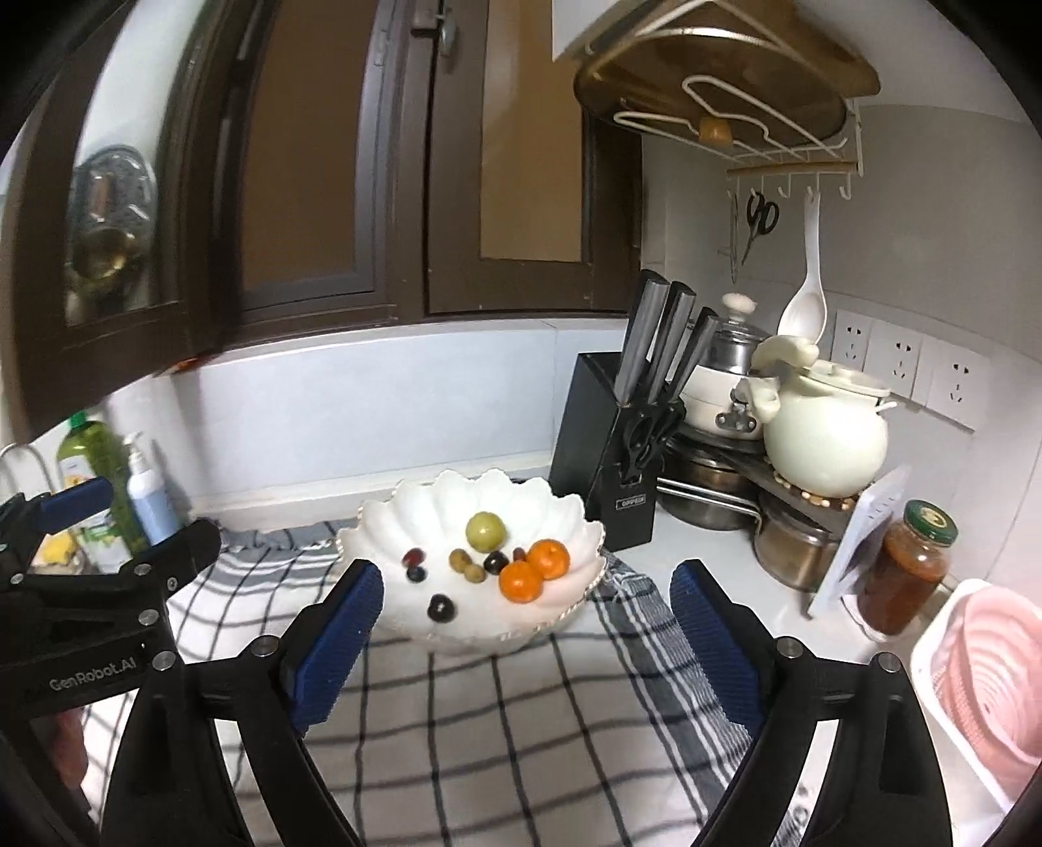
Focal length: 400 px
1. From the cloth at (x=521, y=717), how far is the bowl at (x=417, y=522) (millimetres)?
Around 280 millimetres
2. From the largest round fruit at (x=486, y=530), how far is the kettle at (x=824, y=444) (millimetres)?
Around 381 millimetres
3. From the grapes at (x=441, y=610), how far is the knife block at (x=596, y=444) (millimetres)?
Around 239 millimetres
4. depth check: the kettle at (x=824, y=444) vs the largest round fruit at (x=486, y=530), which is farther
The largest round fruit
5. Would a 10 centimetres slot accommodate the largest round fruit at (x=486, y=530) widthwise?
Yes
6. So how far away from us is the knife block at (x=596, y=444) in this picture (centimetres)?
Around 43.7 centimetres
